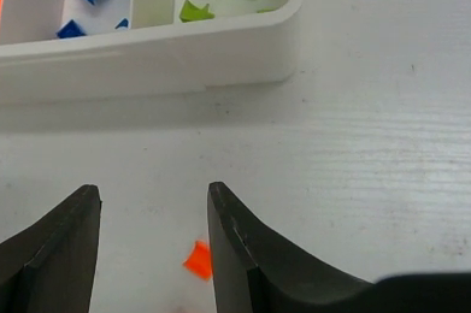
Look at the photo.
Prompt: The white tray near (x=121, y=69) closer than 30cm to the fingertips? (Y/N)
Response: Y

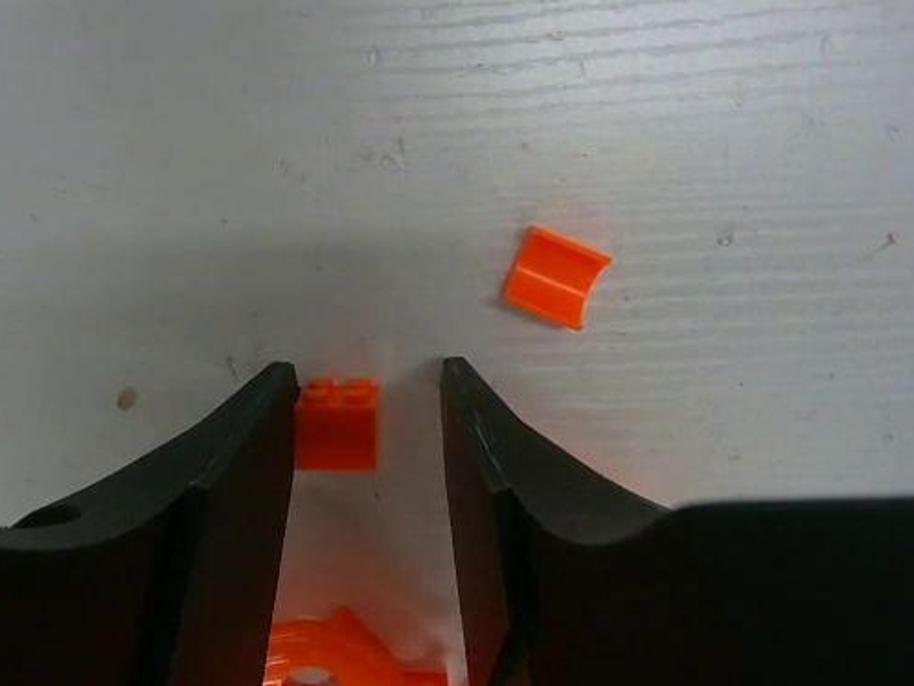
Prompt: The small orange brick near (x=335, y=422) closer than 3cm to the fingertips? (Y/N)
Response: Y

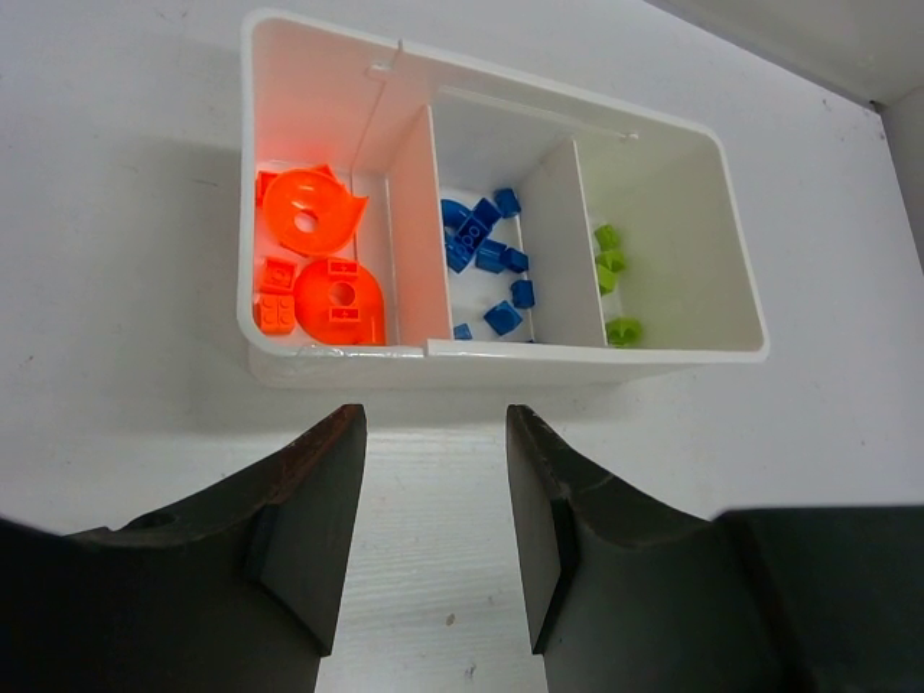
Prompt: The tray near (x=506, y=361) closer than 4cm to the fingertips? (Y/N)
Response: N

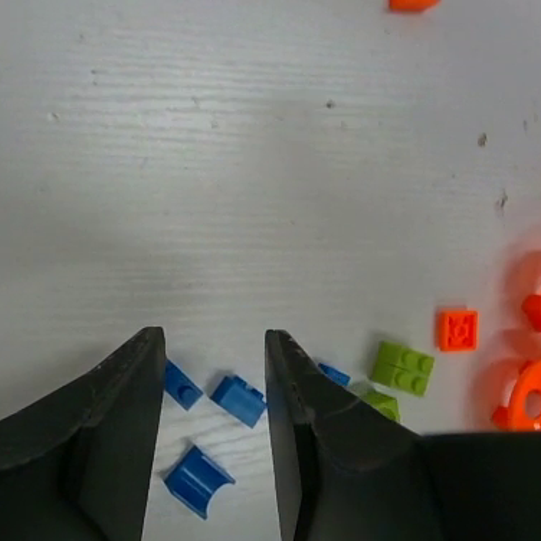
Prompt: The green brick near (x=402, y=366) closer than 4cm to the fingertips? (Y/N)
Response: N

